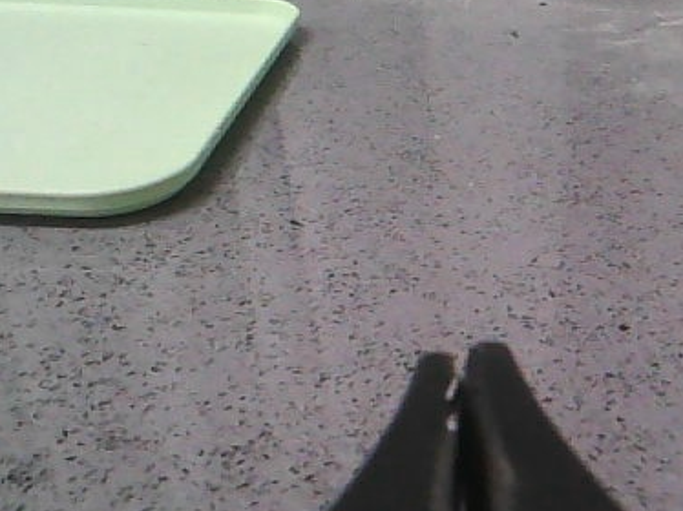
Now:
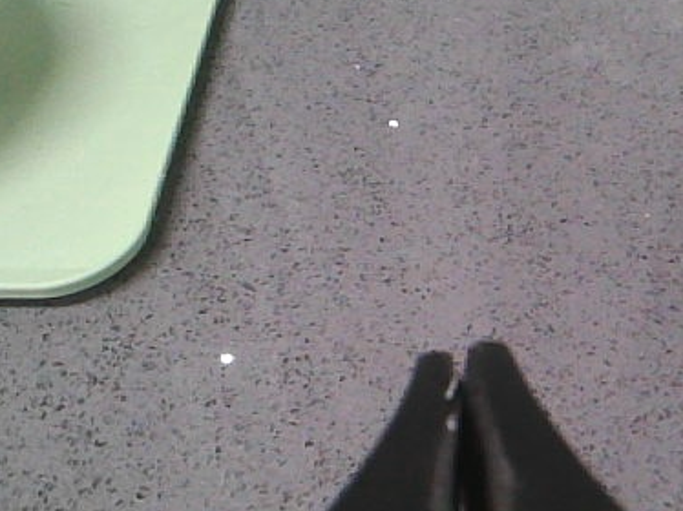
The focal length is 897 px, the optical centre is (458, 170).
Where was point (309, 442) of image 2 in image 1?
[351, 336]
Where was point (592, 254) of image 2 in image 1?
[667, 215]
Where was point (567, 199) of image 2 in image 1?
[635, 179]
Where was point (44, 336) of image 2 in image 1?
[74, 247]
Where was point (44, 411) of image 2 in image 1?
[62, 301]
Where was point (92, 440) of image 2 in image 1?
[109, 324]
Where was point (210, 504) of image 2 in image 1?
[234, 379]
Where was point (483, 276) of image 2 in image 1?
[548, 226]
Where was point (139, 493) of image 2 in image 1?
[154, 367]
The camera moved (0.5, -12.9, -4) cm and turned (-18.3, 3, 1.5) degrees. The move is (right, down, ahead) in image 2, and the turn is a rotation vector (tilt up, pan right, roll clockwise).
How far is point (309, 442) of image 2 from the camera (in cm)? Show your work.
In image 1: (351, 336)
Lens distortion: small
Without the rotation = (351, 336) rotated by (18.3, -3, -1.5) degrees = (304, 50)
Disparity in y = 50 - 442 = -392 px
Pixels from centre = 50 - 170 = -120 px
Depth = (focal length * move down - pixels from centre * move ahead) / disparity = (897 * (-12.9) - (-120) * (-4)) / (-392) = (-11571.3 - 480) / (-392) = -12051.3 / (-392) = 30.7 cm
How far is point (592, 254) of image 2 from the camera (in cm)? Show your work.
In image 1: (667, 215)
Lens distortion: small
Without the rotation = (667, 215) rotated by (18.3, -3, -1.5) degrees = (622, -82)
Disparity in y = -82 - 254 = -336 px
Pixels from centre = -82 - 170 = -252 px
Depth = (focal length * move down - pixels from centre * move ahead) / disparity = (897 * (-12.9) - (-252) * (-4)) / (-336) = (-11571.3 - 1008) / (-336) = -12579.3 / (-336) = 37.4 cm
